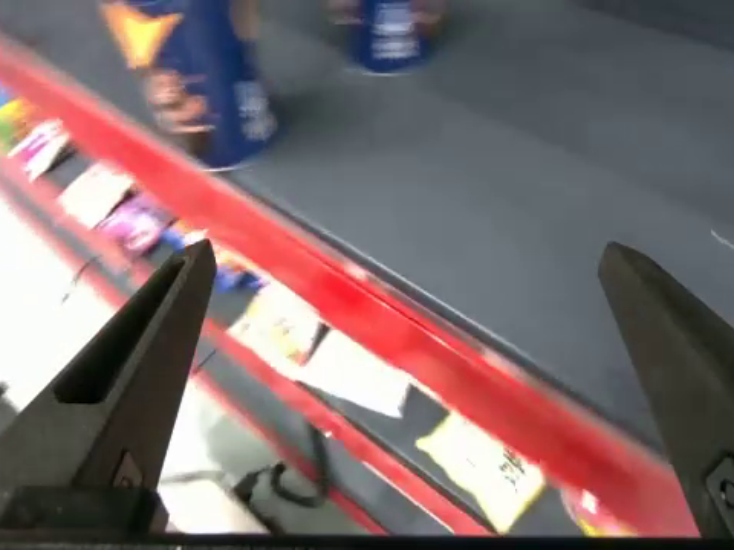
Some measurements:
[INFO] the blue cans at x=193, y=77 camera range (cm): 24.9
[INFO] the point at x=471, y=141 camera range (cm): 31.7
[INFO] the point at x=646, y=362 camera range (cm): 10.3
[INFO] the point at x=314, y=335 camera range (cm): 69.0
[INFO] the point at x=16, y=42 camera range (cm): 41.8
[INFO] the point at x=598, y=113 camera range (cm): 32.6
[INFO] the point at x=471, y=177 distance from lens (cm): 30.0
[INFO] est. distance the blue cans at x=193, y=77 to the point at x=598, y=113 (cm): 24.8
